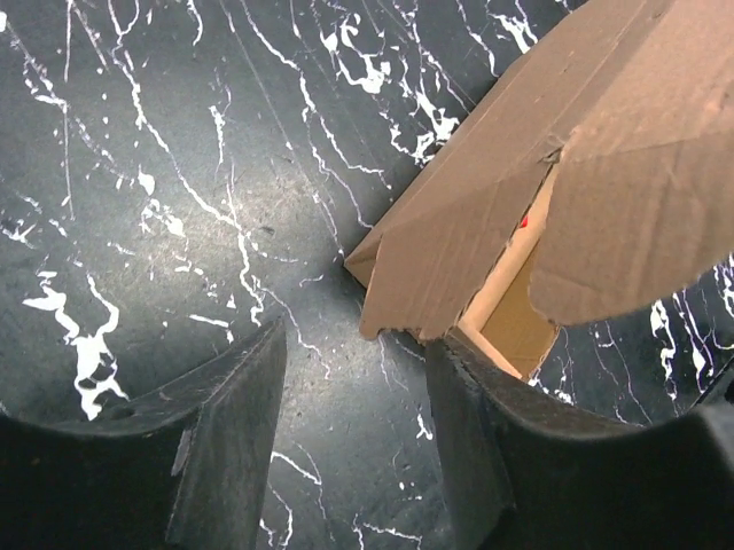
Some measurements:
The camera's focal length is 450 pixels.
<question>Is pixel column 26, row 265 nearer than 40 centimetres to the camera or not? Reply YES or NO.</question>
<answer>YES</answer>
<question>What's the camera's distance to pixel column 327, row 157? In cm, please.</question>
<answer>23.5 centimetres</answer>
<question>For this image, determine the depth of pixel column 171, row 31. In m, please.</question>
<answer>0.206 metres</answer>
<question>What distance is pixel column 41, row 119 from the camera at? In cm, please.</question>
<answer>18.1 centimetres</answer>
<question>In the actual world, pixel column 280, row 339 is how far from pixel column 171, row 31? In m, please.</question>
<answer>0.162 metres</answer>
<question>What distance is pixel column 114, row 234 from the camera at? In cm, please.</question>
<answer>18.9 centimetres</answer>
